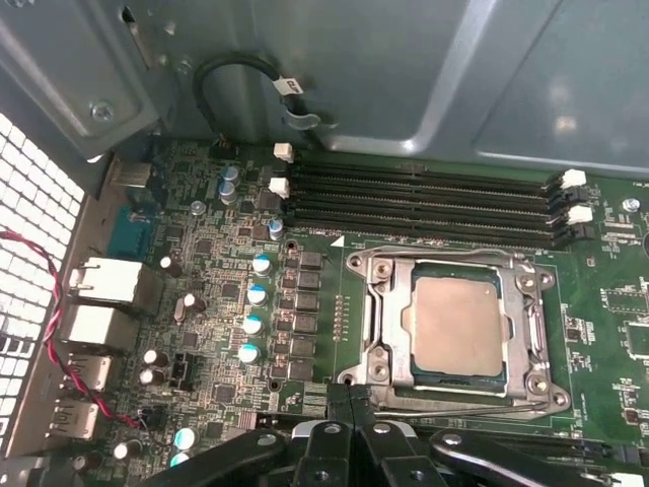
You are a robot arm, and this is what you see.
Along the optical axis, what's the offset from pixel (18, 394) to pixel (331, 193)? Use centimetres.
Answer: 7.2 centimetres.
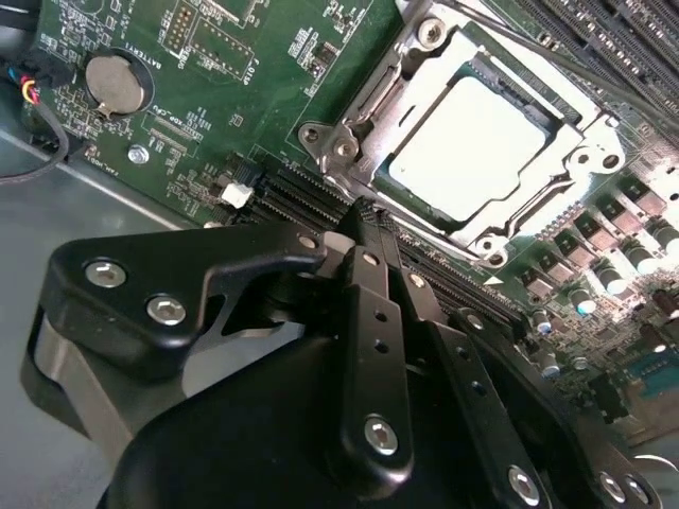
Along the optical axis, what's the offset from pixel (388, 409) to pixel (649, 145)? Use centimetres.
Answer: 7.9 centimetres.
